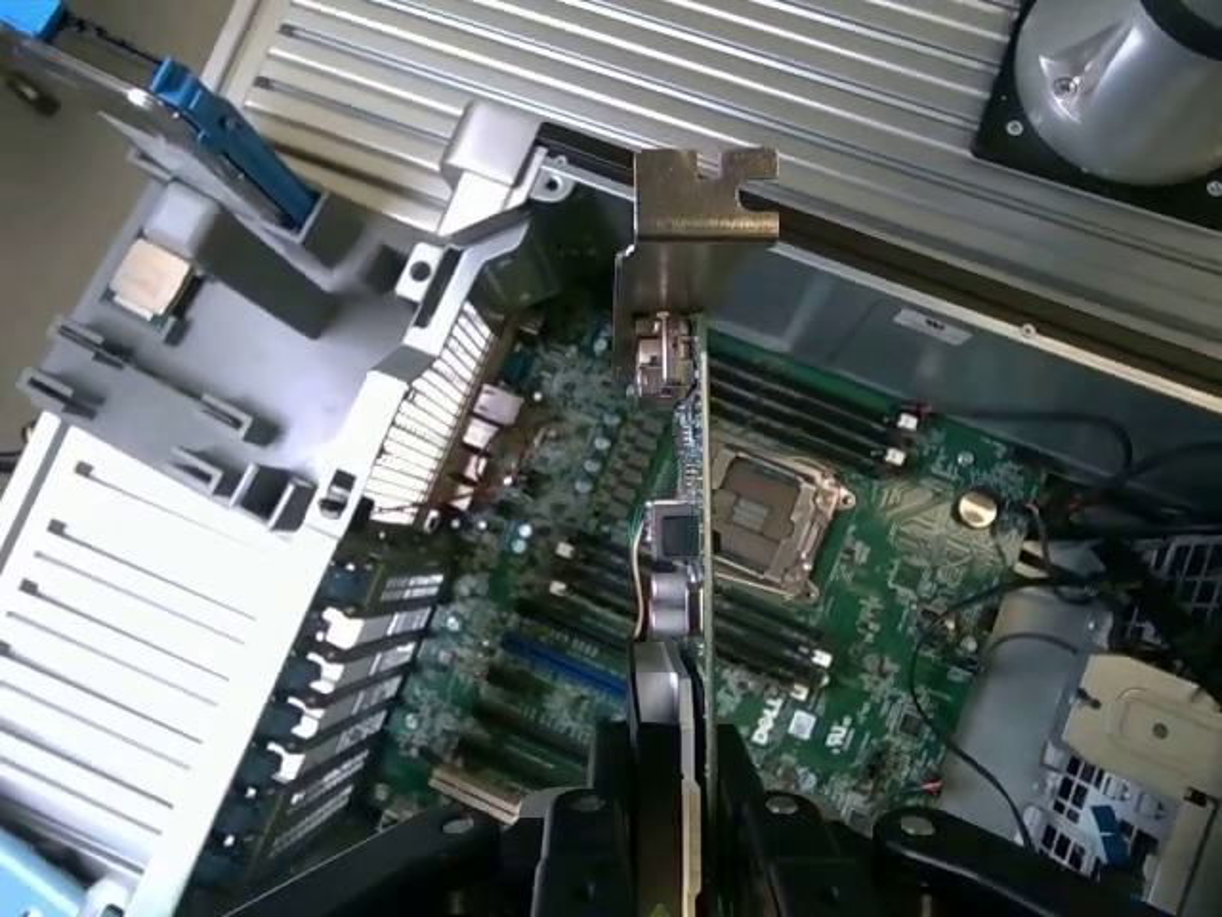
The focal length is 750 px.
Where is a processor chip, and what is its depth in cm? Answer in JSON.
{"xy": [774, 505], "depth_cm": 41.8}
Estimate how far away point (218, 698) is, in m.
0.453
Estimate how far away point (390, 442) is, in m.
0.330
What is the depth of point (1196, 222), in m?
0.440
